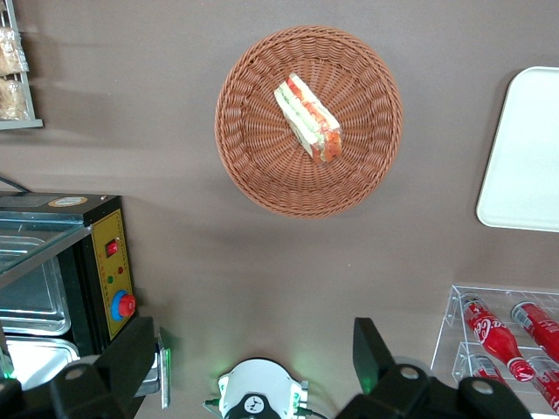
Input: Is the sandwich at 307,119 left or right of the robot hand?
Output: Right, judging by the image.
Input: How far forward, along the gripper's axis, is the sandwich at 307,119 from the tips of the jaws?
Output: 13.2 in forward.
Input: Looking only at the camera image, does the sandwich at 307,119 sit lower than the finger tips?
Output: No.
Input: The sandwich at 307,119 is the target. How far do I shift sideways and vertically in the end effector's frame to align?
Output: The gripper should go 2.0 in right and 5.2 in up.
